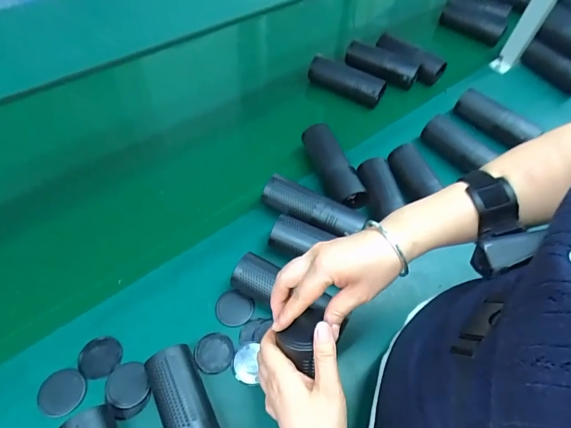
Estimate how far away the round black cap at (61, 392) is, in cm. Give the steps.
Edge pixels: (37, 392), (86, 392)
Real size ≈ 5.8 cm
Size in the image = 86 - 37 = 49 px
Focal length ≈ 370 px
Depth = focal length · real size / size in the image = 370 · 5.8 / 49 = 43.8 cm
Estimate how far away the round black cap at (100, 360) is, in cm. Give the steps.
Edge pixels: (78, 357), (122, 357)
Real size ≈ 5.6 cm
Size in the image = 122 - 78 = 44 px
Depth = focal length · real size / size in the image = 370 · 5.6 / 44 = 47.1 cm
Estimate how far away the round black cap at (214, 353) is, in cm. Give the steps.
Edge pixels: (214, 332), (214, 374)
Real size ≈ 5.4 cm
Size in the image = 374 - 332 = 42 px
Depth = focal length · real size / size in the image = 370 · 5.4 / 42 = 47.6 cm
